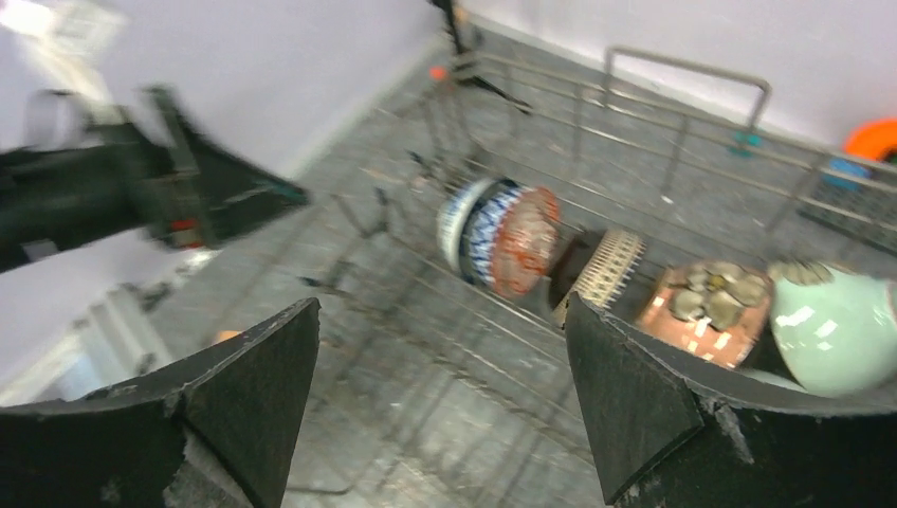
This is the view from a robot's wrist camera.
**Looking at the image, how far left or right of the fingertips is the white bowl near (456, 209)? (in mm) Just the number. Use signs: + is right.**
12

**Going 450mm along the direction the fingers point: short of the white bowl near (456, 209) still?**
no

